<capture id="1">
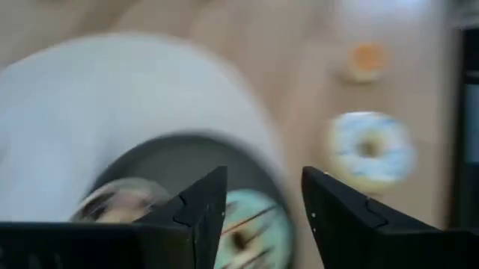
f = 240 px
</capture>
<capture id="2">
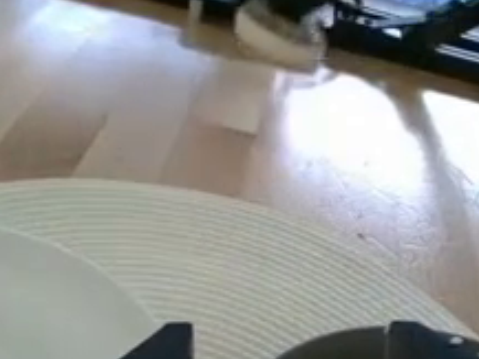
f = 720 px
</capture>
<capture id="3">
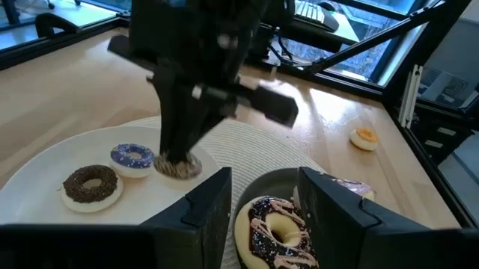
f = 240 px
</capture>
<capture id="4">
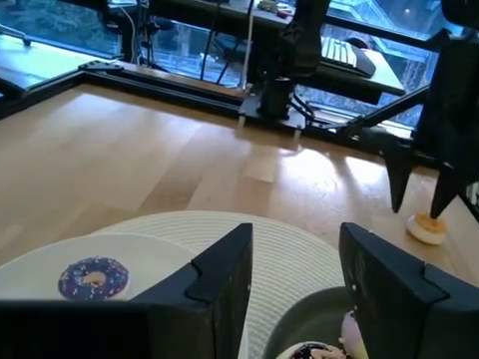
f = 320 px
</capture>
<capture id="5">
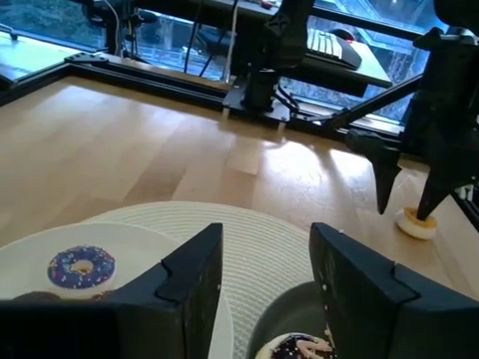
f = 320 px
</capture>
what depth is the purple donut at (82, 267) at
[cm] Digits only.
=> 25.2
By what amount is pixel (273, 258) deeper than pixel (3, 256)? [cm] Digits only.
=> 8.4
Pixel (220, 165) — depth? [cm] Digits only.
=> 45.5
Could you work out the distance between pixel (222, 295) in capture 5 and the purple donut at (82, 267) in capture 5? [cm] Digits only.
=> 11.2
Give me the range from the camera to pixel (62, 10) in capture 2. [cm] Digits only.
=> 58.0
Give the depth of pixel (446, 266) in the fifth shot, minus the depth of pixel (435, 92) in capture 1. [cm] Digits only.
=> 8.6
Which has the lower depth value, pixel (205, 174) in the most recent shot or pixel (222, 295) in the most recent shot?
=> pixel (222, 295) in the most recent shot
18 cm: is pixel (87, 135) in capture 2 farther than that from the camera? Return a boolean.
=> True
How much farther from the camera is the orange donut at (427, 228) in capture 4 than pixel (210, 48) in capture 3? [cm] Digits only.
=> 22.0
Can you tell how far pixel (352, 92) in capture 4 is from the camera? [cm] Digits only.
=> 85.2
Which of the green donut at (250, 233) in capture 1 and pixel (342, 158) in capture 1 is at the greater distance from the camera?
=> pixel (342, 158) in capture 1
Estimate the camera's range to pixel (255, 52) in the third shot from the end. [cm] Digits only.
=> 60.7
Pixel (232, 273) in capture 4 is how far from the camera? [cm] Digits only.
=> 7.2
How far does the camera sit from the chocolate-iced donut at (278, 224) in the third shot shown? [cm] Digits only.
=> 22.1
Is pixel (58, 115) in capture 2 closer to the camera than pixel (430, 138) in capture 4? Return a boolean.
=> False
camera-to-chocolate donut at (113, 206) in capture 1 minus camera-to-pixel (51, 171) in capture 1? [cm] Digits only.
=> -4.0
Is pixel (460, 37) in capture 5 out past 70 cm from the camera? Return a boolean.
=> False
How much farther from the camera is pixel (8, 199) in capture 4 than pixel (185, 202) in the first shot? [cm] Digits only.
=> 27.1
